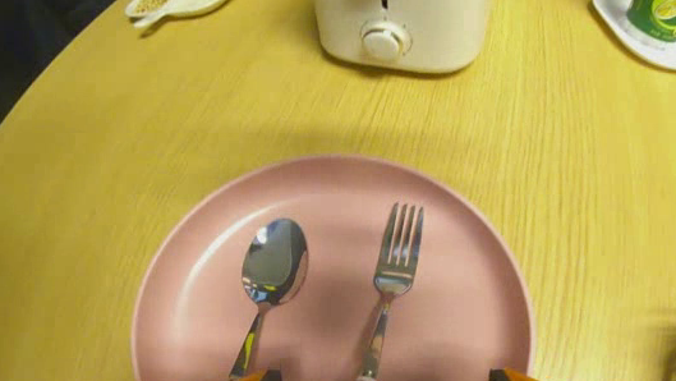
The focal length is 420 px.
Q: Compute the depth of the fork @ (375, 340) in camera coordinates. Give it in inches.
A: around 7.6 inches
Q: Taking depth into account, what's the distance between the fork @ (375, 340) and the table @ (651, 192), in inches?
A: around 8.2 inches
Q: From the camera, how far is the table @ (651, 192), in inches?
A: around 8.6 inches
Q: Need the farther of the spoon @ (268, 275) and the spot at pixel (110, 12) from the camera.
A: the spot at pixel (110, 12)
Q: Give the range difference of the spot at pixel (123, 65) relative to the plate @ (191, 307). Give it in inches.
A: around 6.6 inches
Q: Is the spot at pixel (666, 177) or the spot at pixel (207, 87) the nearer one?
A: the spot at pixel (666, 177)
